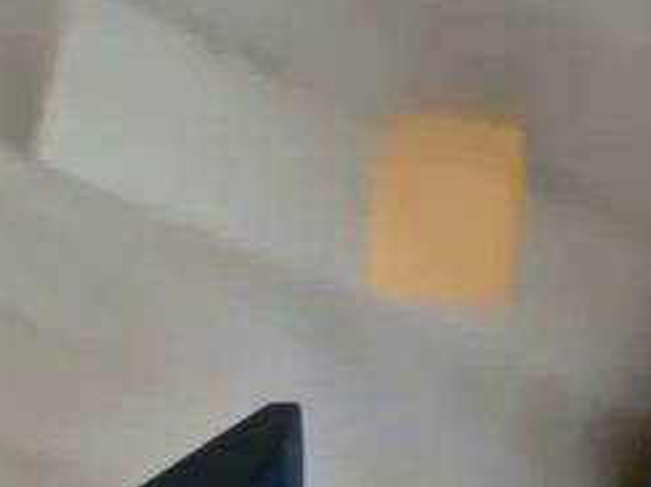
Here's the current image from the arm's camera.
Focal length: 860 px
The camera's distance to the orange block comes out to 0.173 meters.
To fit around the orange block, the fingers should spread 0.030 meters.
